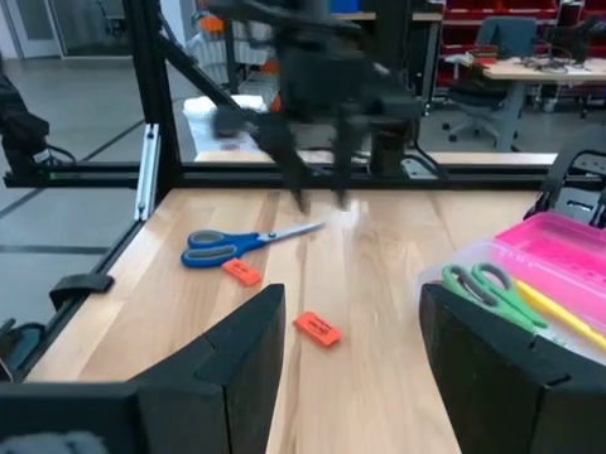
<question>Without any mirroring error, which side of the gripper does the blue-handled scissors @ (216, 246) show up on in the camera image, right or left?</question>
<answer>left</answer>
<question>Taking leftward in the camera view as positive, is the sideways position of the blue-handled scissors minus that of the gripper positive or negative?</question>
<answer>positive</answer>
